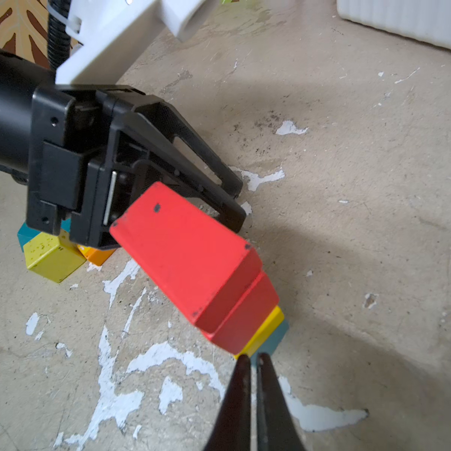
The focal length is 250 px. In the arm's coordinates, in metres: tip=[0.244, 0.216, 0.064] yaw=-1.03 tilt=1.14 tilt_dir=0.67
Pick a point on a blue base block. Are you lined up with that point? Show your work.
Blue base block: at (273, 338)
Spot straight below the gripper: (275, 388)
Error right in the image ≈ 0.003 m
Error up in the image ≈ 0.019 m
Image right, in the arm's axes = (cos(yaw), sin(yaw)) = (cos(-1.03), sin(-1.03)) = (0.515, -0.857)
Image up, in the arm's axes = (-sin(yaw), cos(yaw)) = (0.857, 0.515)
Move = error right × image right + error up × image up = 0.003 × (0.515, -0.857) + 0.019 × (0.857, 0.515) = (0.018, 0.007) m
Goal = tip + move = (0.244, 0.216) + (0.018, 0.007) = (0.262, 0.223) m
Distance to move = √(0.018² + 0.007²) = 0.019 m
Lined up (within 0.02 m)? 0.019 < 0.02, so yes
